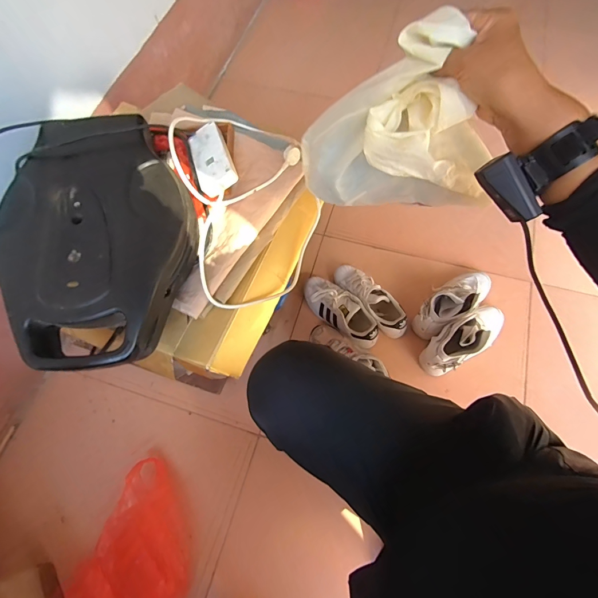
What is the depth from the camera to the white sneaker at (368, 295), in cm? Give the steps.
Edge pixels: (340, 266), (404, 333)
Physical span parallel to the image plane: about 25.2 cm
Span in pixels = sqrt((404 - 340)^2 + (333 - 266)^2) = 93 px
Focal length: about 330 px
Distance = focal length * physical span / span in pixels = 330 * 25.2 / 93 = 89.4 cm
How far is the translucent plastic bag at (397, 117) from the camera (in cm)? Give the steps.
Edge pixels: (439, 7), (438, 206)
Physical span parallel to the image plane: about 24.2 cm
Span in pixels = sqrt((439 - 438)^2 + (206 - 7)^2) = 199 px
Distance = focal length * physical span / span in pixels = 330 * 24.2 / 199 = 40.1 cm
